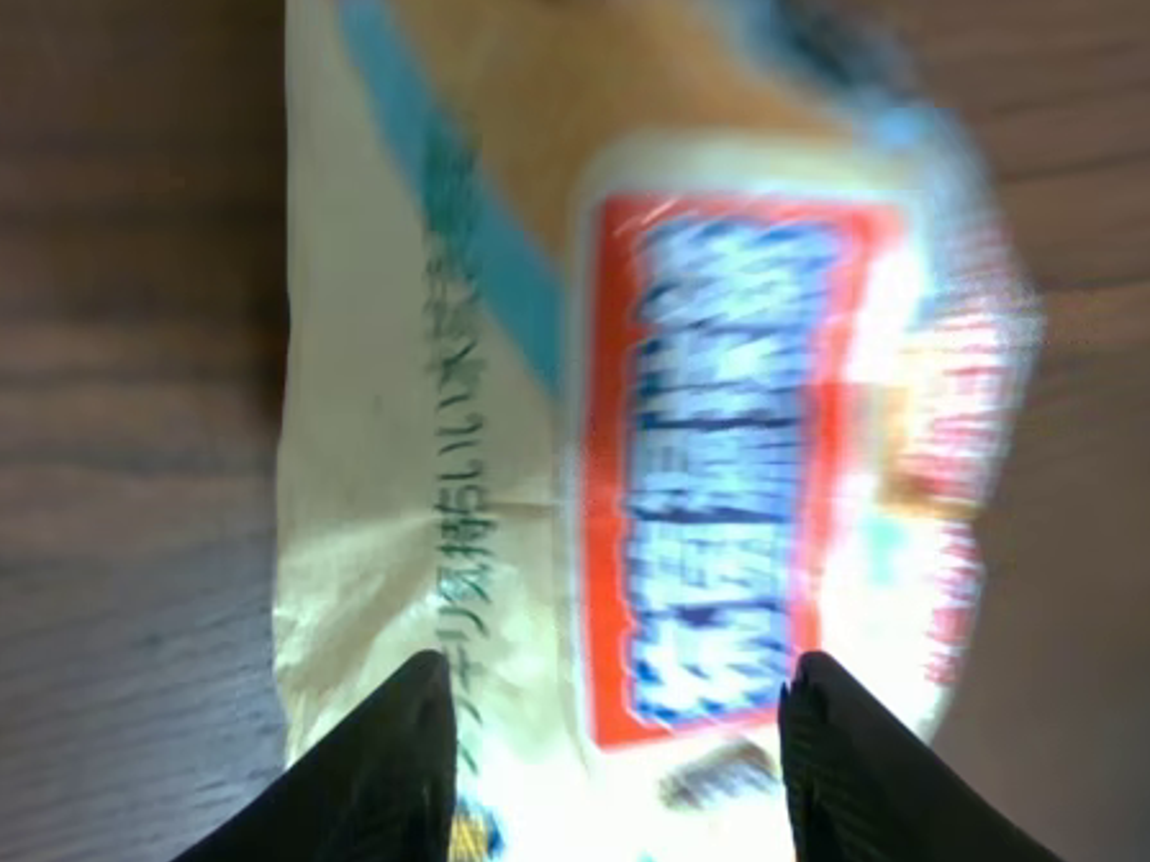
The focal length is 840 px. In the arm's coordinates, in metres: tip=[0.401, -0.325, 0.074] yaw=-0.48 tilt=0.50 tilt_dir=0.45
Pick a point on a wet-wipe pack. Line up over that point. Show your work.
Wet-wipe pack: at (666, 314)
Where the gripper would land: (547, 628)
Offset right in the image ≈ 0.017 m
Offset up in the image ≈ 0.045 m
Image right, in the arm's axes = (cos(yaw), sin(yaw)) = (cos(-0.48), sin(-0.48)) = (0.887, -0.462)
Image up, in the arm's axes = (-sin(yaw), cos(yaw)) = (0.462, 0.887)
Move = offset right × image right + offset up × image up = 0.017 × (0.887, -0.462) + 0.045 × (0.462, 0.887) = (0.036, 0.032) m
Goal = tip + move = (0.401, -0.325) + (0.036, 0.032) = (0.437, -0.293) m
Distance to move = √(0.036² + 0.032²) = 0.048 m
Lined up before moving (within 0.02 m)? 0.048 ≥ 0.02, so no
